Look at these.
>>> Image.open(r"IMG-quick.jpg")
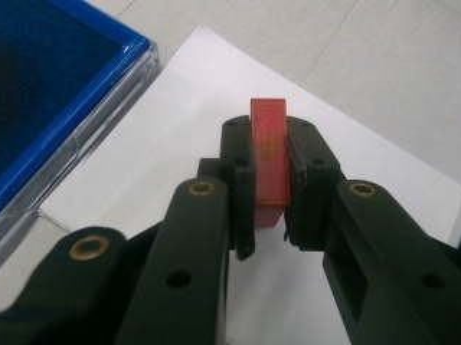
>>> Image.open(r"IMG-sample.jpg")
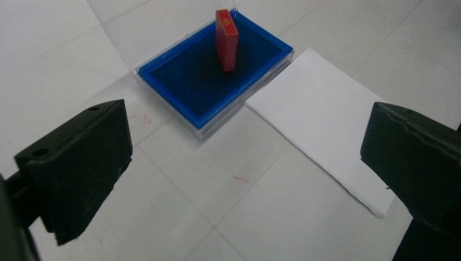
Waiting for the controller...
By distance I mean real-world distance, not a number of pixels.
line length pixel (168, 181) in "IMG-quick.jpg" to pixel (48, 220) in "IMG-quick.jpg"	5 cm
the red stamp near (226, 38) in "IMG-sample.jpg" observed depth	18 cm
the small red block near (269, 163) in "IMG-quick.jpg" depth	10 cm
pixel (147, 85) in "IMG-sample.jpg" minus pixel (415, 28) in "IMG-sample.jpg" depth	-9 cm
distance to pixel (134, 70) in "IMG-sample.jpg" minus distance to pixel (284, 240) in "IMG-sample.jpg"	7 cm
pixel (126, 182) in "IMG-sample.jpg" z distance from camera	18 cm
